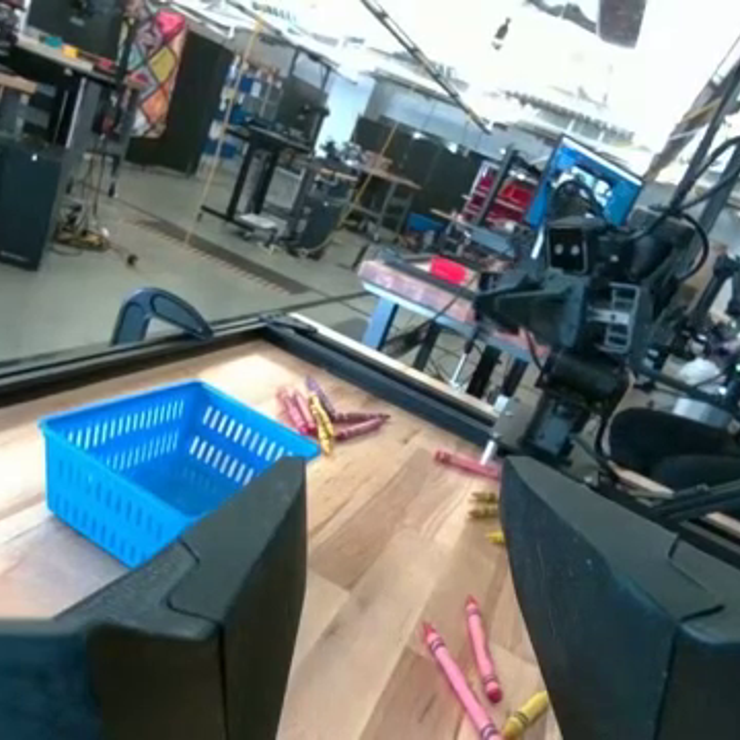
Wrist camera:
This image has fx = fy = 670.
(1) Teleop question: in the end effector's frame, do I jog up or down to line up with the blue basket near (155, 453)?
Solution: To aim directly at the blue basket near (155, 453), the end effector must shift, in its own frame, down.
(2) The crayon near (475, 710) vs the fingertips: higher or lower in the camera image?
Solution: The crayon near (475, 710) is lower in the camera image.
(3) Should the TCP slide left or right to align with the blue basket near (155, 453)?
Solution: Relative to the end effector, the blue basket falls on the left.
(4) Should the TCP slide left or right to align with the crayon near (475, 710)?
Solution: Relative to the end effector, the crayon near (475, 710) falls on the right.
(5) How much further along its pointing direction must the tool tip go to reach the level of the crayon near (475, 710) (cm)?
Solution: To be level with the crayon near (475, 710), the gripper must still advance 17.6 centimetres.
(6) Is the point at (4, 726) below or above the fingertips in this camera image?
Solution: In the camera image, the point at (4, 726) is below the fingertips.
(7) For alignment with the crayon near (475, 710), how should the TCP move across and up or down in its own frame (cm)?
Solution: The sideways and vertical offset from the gripper's axis to the crayon near (475, 710) is 5.5 centimetres right and 23.4 centimetres down.
